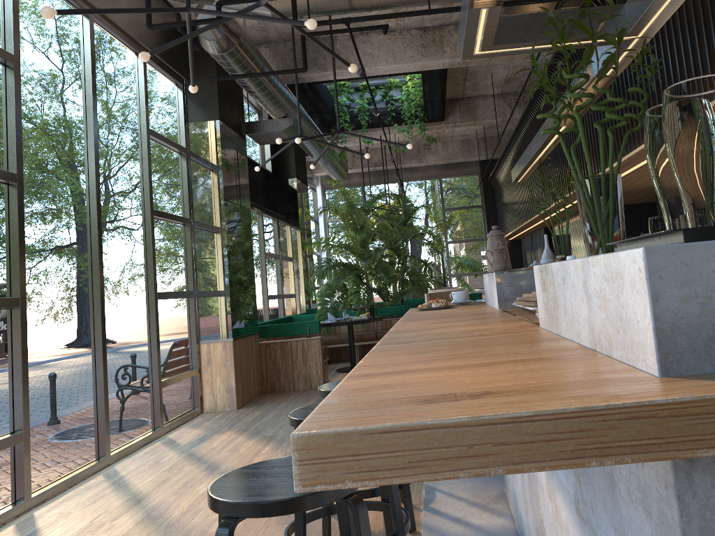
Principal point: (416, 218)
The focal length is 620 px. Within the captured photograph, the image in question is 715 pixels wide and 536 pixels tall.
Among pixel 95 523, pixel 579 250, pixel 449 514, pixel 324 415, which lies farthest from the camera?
pixel 579 250

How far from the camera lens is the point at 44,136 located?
178 inches

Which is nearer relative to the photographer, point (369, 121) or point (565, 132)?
point (565, 132)

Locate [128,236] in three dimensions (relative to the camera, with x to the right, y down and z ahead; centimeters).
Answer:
(-262, 17, 564)

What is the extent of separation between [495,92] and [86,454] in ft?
27.9

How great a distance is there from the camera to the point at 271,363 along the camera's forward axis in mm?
7846

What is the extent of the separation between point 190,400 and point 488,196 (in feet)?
31.7

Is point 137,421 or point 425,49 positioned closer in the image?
point 137,421

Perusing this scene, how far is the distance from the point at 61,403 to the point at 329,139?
24.8 ft

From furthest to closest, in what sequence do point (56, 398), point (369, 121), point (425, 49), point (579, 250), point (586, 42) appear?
point (369, 121)
point (579, 250)
point (425, 49)
point (56, 398)
point (586, 42)

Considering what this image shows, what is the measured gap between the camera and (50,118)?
463 centimetres

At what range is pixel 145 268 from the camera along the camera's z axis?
592cm

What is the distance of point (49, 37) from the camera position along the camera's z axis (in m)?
4.71

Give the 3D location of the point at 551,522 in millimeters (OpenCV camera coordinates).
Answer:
(356, 798, 1626)

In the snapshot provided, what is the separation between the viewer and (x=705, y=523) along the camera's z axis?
0.69m

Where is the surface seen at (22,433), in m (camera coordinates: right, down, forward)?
(-2.48, 1.36, 3.91)

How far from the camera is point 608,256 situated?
871mm

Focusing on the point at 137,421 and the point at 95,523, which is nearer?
the point at 95,523

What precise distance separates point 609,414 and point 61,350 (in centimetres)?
484

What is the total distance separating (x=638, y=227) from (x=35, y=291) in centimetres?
732

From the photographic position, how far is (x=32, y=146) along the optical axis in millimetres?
4378

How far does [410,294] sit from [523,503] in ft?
41.9

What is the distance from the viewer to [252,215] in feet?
31.8
